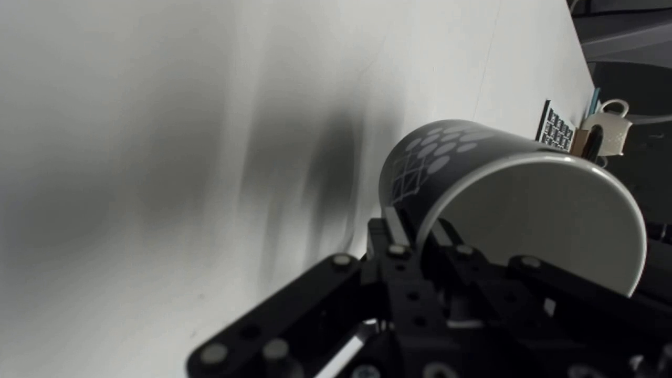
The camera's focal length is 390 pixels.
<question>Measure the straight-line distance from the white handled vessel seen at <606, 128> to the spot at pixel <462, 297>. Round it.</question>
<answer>104 centimetres</answer>
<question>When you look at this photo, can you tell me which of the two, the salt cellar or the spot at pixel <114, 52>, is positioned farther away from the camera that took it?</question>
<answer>No salt cellar in view, so I can't say.</answer>
